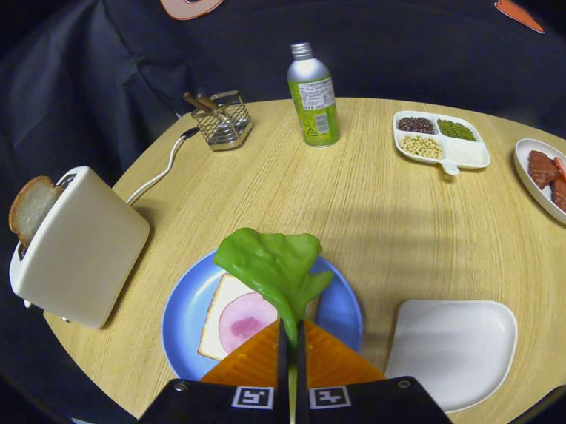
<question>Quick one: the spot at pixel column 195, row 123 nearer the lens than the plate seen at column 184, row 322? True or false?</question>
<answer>false</answer>
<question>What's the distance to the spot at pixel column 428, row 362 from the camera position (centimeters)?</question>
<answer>around 14.6 cm</answer>
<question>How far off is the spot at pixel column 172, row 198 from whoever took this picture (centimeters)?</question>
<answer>around 41.4 cm</answer>
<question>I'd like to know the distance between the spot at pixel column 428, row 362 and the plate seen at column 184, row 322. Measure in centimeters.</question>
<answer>around 25.4 cm</answer>
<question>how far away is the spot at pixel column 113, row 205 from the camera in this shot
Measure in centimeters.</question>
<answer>around 28.0 cm</answer>
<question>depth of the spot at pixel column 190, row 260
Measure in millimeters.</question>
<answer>around 307 mm</answer>
